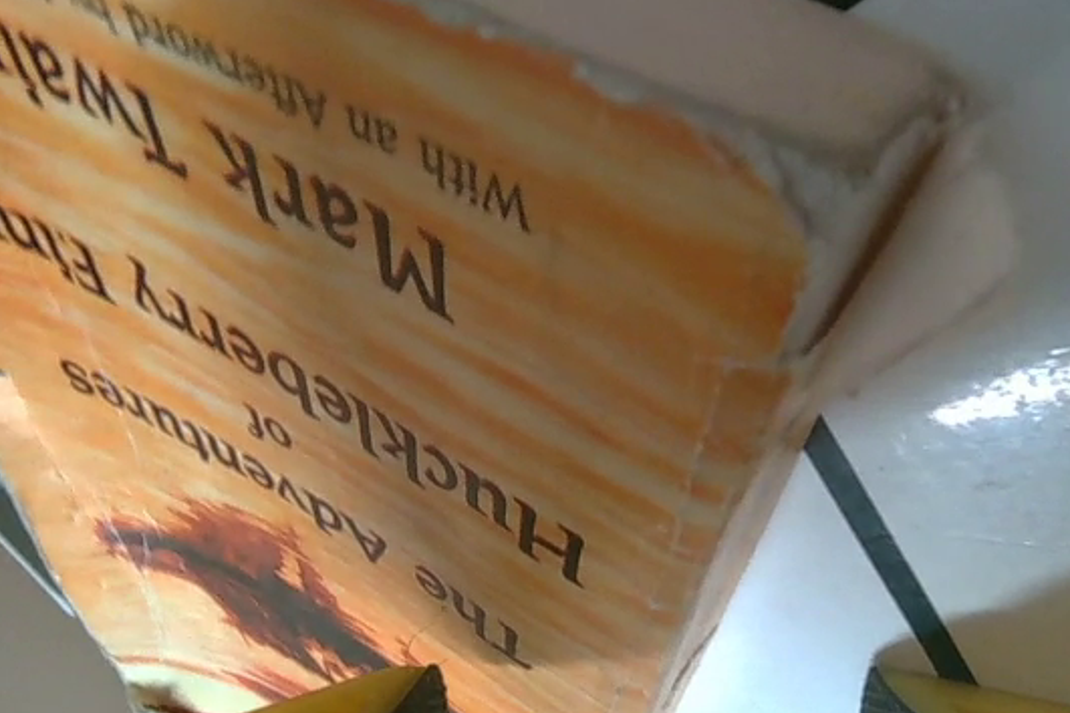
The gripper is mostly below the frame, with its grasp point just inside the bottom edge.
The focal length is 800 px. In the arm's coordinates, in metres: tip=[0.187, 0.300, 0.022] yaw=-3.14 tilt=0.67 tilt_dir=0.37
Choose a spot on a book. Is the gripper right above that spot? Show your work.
Book: at (438, 248)
Going straight down, the gripper lands at: (664, 696)
Offset right in the picture ≈ -0.020 m
Offset up in the picture ≈ 0.055 m
Picture right, in the arm's axes = (cos(yaw), sin(yaw)) = (cos(-3.14), sin(-3.14)) = (-1.000, -0.002)
Picture up, in the arm's axes = (-sin(yaw), cos(yaw)) = (0.002, -1.000)
Move = offset right × picture right + offset up × picture up = -0.020 × (-1.000, -0.002) + 0.055 × (0.002, -1.000) = (0.020, -0.055) m
Target = tip + move = (0.187, 0.300) + (0.020, -0.055) = (0.207, 0.245) m
Distance to move = √(0.020² + (-0.055)²) = 0.059 m
Lined up (within 0.02 m)? 0.059 ≥ 0.02, so no
